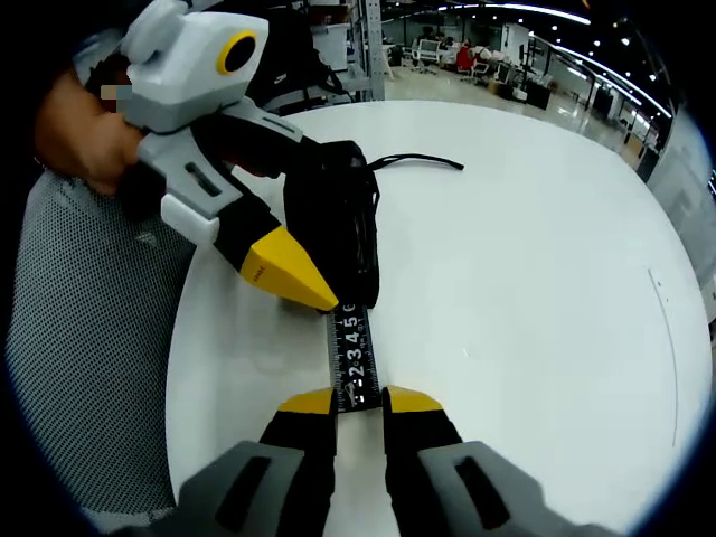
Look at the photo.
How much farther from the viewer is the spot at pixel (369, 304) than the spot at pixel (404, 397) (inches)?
Roughly 2.1 inches
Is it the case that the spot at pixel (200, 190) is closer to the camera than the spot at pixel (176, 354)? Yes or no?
Yes
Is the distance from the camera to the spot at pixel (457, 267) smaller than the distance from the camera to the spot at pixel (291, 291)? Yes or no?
No
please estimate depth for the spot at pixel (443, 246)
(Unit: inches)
Roughly 7.1 inches
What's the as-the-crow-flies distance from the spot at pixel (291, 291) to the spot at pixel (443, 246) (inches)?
Roughly 5.0 inches
